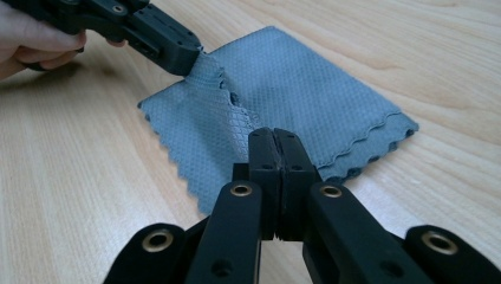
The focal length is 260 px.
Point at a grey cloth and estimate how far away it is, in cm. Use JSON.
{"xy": [264, 83], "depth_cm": 16.9}
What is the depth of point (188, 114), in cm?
16.4
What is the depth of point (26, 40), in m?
0.15
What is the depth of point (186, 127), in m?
0.16
